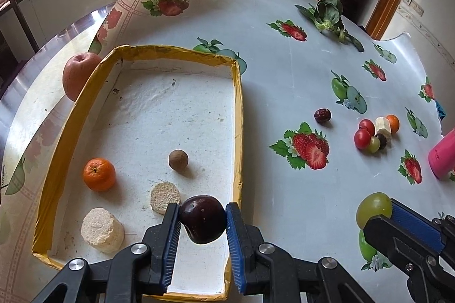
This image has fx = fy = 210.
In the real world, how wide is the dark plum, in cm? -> 2.4 centimeters
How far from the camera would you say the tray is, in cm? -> 22.1 centimeters
